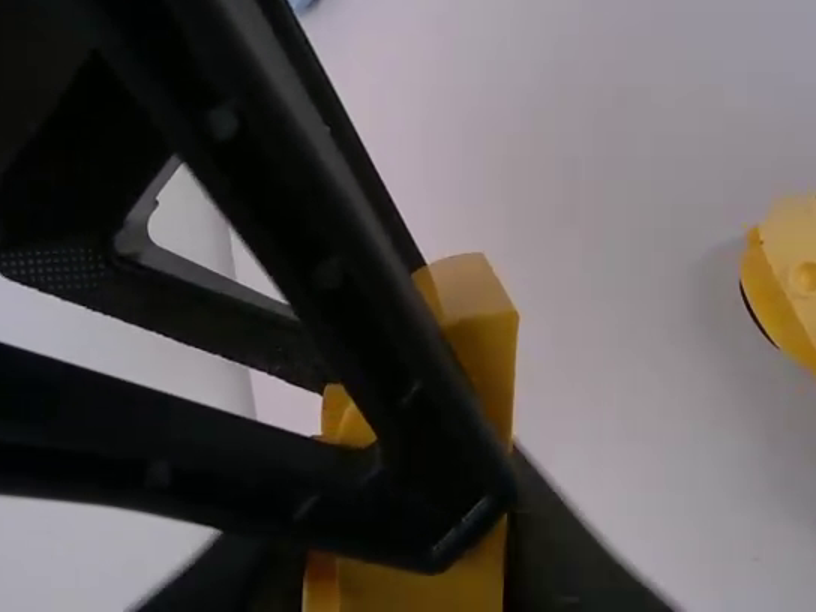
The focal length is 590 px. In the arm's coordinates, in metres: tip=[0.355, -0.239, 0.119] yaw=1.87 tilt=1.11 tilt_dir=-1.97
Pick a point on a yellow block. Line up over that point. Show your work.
Yellow block: pixel (465, 296)
Where the gripper would land: (806, 413)
Offset right in the picture ≈ 0.027 m, after correcting for the viewing angle (in raw pixels, the point is left of the landing spot)
Offset up in the picture ≈ 0.026 m
Picture right, in the arm's axes = (cos(yaw), sin(yaw)) = (cos(1.87), sin(1.87)) = (-0.295, 0.956)
Picture up, in the arm's axes = (-sin(yaw), cos(yaw)) = (-0.956, -0.295)
Move = offset right · picture right + offset up · picture up = 0.027 · (-0.295, 0.956) + 0.026 · (-0.956, -0.295) = (-0.033, 0.018) m
Target = tip + move = (0.355, -0.239) + (-0.033, 0.018) = (0.322, -0.221) m
Length of the move = √((-0.033)² + 0.018²) = 0.038 m
Already lined up (within 0.02 m)? 0.038 ≥ 0.02, so no
